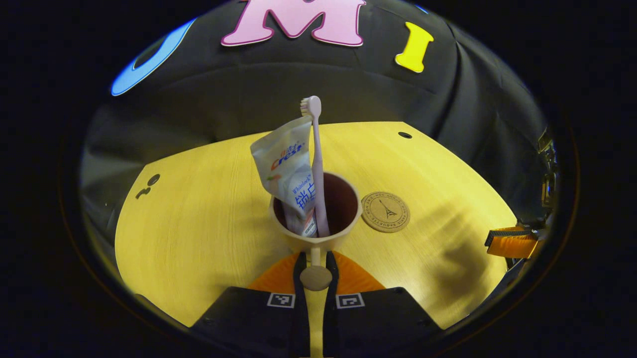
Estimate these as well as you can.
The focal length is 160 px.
Is it the beige cup @ (326,242) or the yellow wooden desktop @ (199,223) that's farther from the camera?
Answer:
the yellow wooden desktop
The round cork coaster @ (385,212) or the white toothpaste tube @ (288,174), which one's closer?
Answer:
the white toothpaste tube
What distance is the spot at (436,233) from the camera at? No need to be exact.
Answer:
about 21 cm
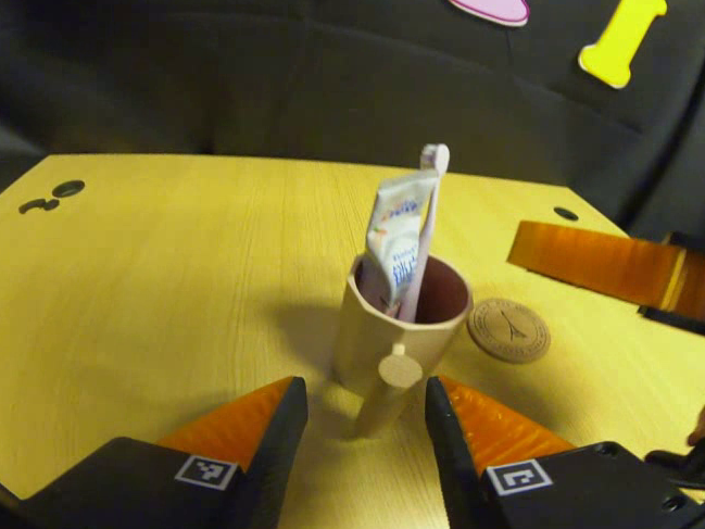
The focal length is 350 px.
Is it the white toothbrush @ (439,161) or the round brown coaster @ (508,330) that's farther from the camera?
Answer:
the round brown coaster
The wooden desktop @ (114,309) or the beige cup @ (386,332), which one's closer?
Answer:
the beige cup
What distance is the spot at (141,178) from the camera at? No need to be exact.
Answer:
about 41 cm
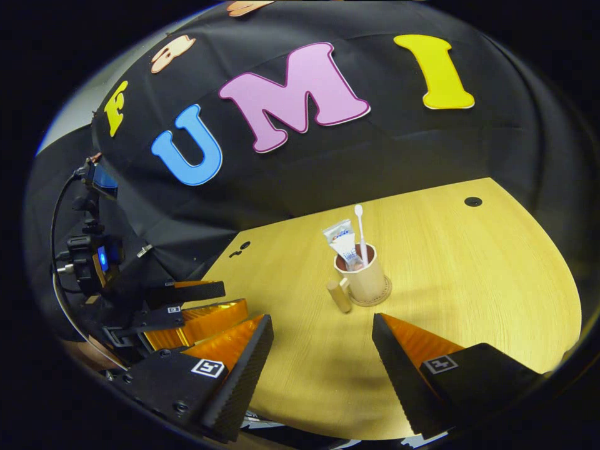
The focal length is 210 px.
Is it the spot at (257,293) or the beige cup @ (365,279) that's farther from the camera?
Answer:
the spot at (257,293)
The spot at (299,185) or the wooden desktop @ (474,275), which one's closer?
Answer:
the wooden desktop @ (474,275)
What distance is the round coaster @ (382,297) from the camera at? No need to be exact.
Answer:
about 33 cm
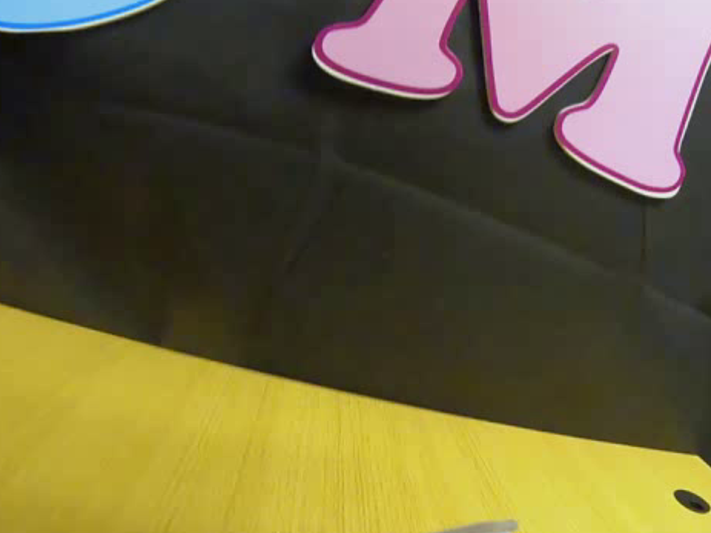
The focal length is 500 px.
Is it the spot at (341,34) or the spot at (255,249) that's farther from the camera?
Answer:
the spot at (255,249)
What distance is the spot at (667,186) from the camera at? No need to be exact.
Answer:
about 40 cm
